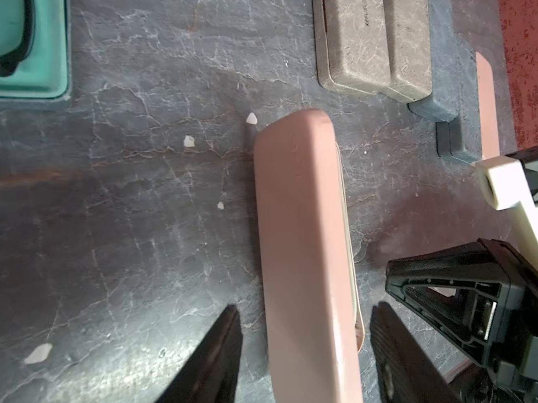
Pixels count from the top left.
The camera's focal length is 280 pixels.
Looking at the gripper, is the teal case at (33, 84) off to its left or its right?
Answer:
left
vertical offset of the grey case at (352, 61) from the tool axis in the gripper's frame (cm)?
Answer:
up by 5.3 centimeters
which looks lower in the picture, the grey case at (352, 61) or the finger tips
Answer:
the finger tips
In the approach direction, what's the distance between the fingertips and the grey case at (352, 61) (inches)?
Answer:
7.1 inches
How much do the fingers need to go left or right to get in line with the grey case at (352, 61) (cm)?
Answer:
right by 3.9 centimeters
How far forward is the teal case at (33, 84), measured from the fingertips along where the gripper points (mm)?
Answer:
61 millimeters
